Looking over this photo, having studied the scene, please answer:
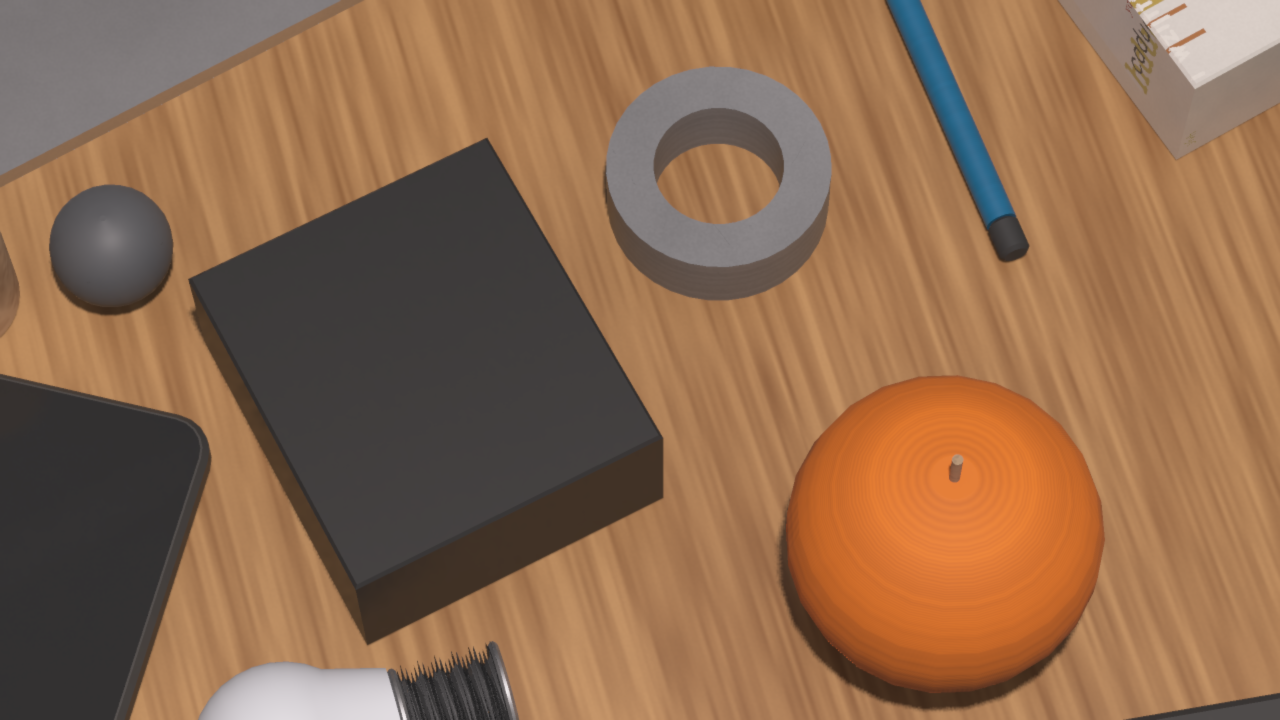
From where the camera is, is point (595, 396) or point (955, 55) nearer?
point (595, 396)

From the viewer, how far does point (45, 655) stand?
0.879 m

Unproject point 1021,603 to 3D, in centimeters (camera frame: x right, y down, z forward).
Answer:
(8.5, 5.4, 83.3)

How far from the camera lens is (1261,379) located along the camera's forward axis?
0.915 m

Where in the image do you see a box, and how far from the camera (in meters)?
(429, 389), 0.874 meters

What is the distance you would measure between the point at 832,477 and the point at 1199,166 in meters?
0.155

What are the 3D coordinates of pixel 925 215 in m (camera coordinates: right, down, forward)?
(0.071, -0.036, 0.934)

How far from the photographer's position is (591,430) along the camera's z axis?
0.869 meters

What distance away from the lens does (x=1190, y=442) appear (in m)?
0.908

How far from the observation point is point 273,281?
0.885 metres

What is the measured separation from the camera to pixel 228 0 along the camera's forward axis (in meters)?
0.954

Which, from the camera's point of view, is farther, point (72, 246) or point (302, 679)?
point (72, 246)

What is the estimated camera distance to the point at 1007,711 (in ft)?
2.888

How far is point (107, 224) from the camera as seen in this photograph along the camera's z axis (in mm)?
901

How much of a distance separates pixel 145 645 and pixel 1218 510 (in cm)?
25.7

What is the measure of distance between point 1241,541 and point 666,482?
0.453 ft

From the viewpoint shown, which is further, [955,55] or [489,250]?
[955,55]

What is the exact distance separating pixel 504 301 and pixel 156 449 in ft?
0.304
